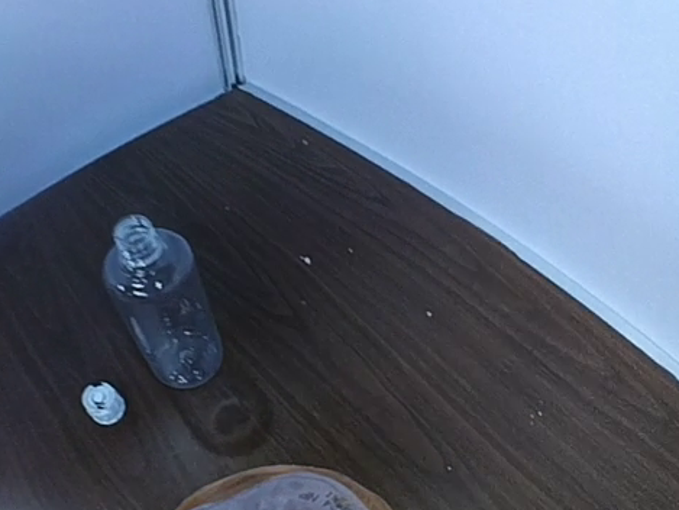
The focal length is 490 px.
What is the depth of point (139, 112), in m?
0.73
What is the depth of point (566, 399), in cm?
38.9
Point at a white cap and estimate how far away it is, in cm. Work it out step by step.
Position in the image: (103, 403)
Edges: (89, 386), (118, 421)
Size in pixels = √((118 - 89)² + (421 - 386)²) = 45 px
Real size ≈ 4.0 cm
Distance from the camera = focal length × real size / size in pixels = 490 × 4.0 / 45 = 43.6 cm
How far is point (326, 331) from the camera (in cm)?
45.8
